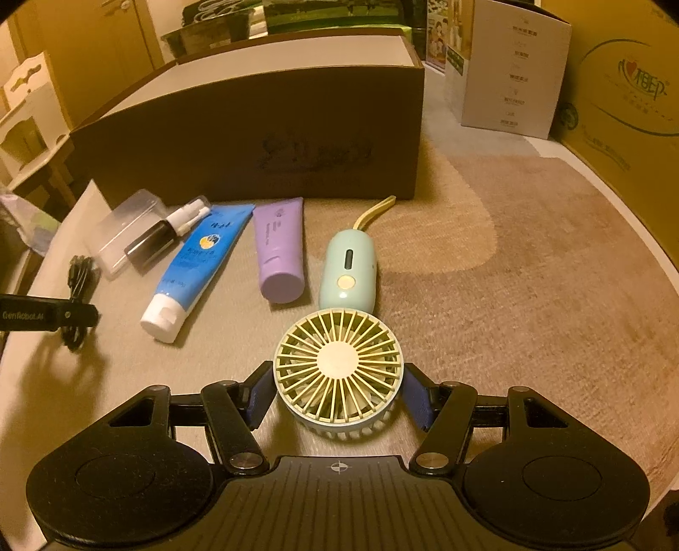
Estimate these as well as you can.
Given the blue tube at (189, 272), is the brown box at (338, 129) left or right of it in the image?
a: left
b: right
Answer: b
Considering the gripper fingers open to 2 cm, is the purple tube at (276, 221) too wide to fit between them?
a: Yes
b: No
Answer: a
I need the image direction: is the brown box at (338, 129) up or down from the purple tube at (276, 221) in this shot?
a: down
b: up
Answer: b
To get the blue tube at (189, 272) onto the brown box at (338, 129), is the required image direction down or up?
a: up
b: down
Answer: a
